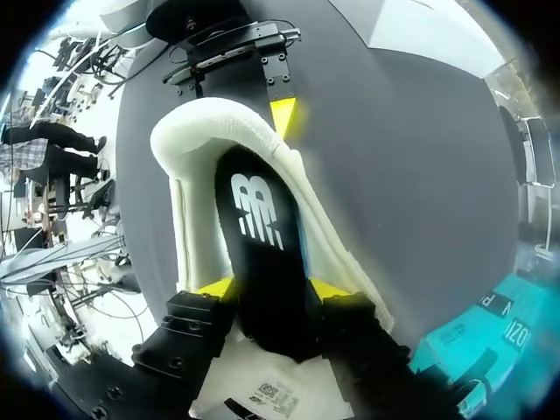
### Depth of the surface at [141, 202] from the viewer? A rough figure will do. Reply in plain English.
From the lens, the surface at [141, 202] is about 20 centimeters away.

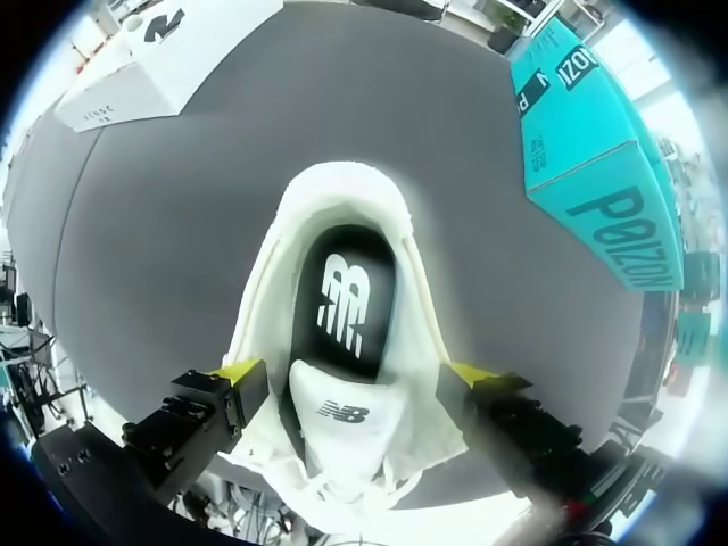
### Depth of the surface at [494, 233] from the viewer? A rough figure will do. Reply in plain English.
From the lens, the surface at [494, 233] is about 20 centimeters away.

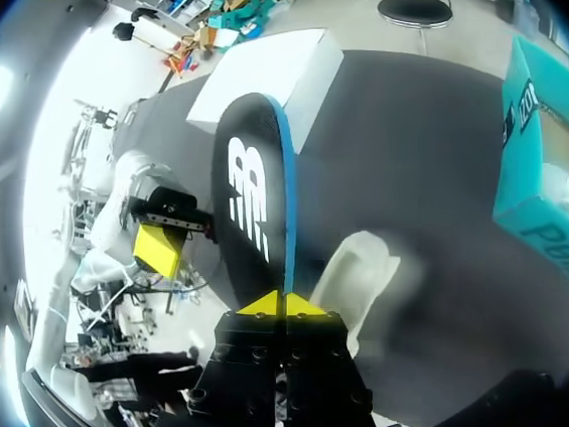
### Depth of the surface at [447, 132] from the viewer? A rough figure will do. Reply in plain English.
From the lens, the surface at [447, 132] is about 26 centimeters away.

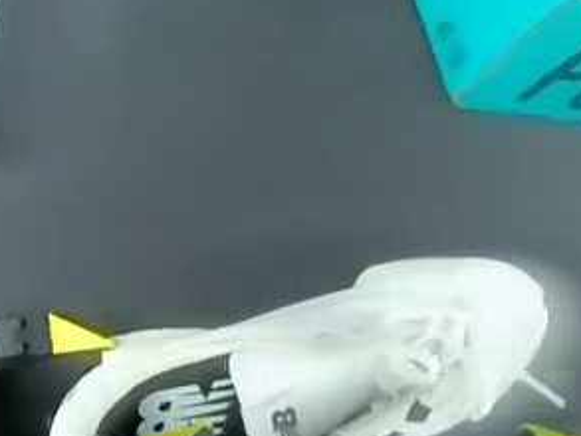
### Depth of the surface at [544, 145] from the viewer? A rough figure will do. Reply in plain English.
From the lens, the surface at [544, 145] is about 33 centimeters away.

